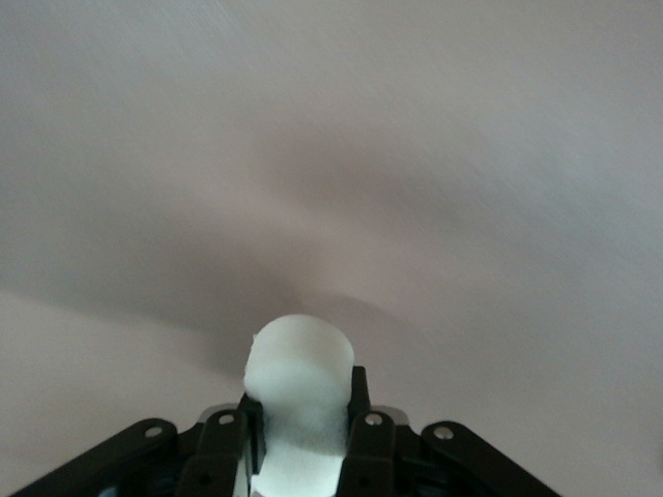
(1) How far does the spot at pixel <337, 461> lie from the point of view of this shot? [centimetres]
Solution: 13.1 centimeters
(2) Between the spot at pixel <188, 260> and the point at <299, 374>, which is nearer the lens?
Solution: The point at <299, 374>
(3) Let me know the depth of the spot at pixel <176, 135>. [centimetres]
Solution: 15.8 centimeters
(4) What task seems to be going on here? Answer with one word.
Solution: Gripping
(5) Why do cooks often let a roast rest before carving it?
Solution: Resting helps the meat hold on to its juices when it is cut.
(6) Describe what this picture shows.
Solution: A black gripper holds a white, rounded, soft-looking object in front of a plain pale surface with soft shadows on it.
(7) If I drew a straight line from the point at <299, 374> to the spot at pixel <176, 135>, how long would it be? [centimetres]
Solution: 10.4 centimeters
